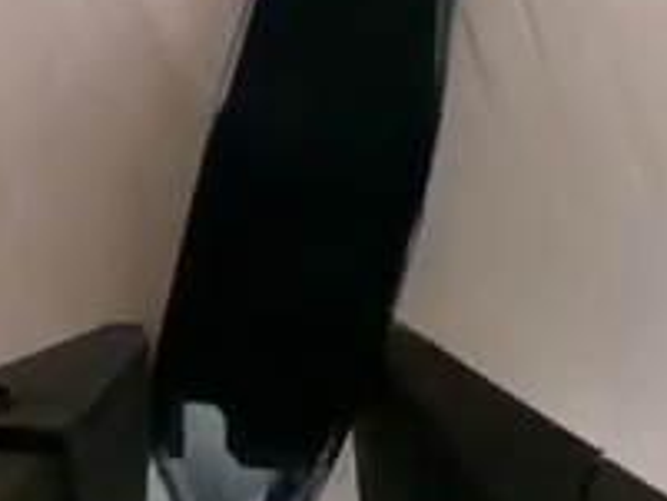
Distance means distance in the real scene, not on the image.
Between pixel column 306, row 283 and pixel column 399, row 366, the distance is one centimetre.
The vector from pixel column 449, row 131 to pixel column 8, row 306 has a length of five centimetres.
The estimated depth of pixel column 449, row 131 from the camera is eleven centimetres.
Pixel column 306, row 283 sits ten centimetres from the camera.
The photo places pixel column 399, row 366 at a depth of ten centimetres.
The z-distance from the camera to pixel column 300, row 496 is eleven centimetres.
